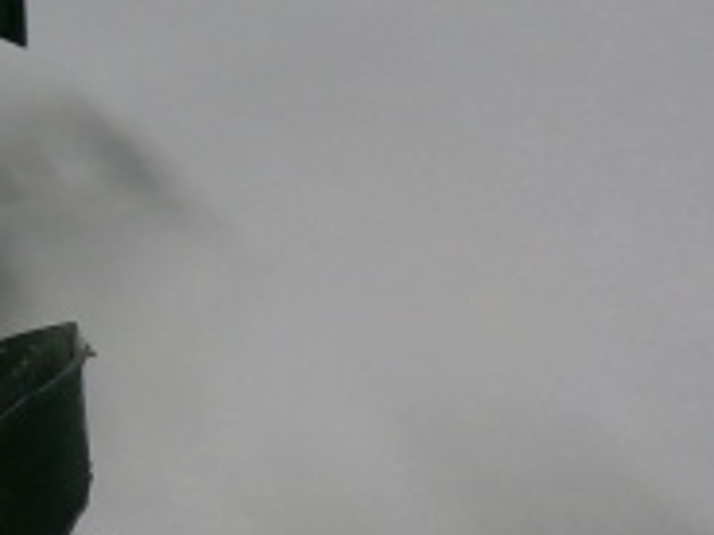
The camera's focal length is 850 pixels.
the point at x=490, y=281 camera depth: 0.290 m
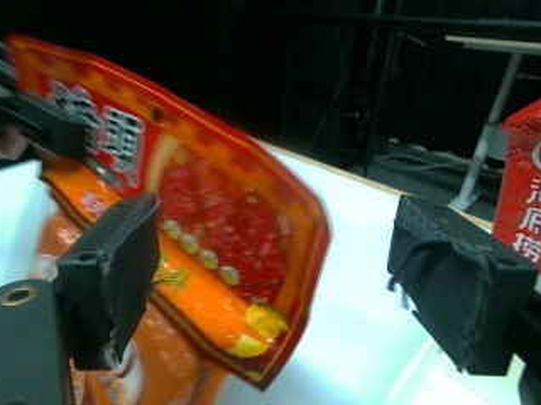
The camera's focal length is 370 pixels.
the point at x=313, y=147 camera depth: 1.779 m
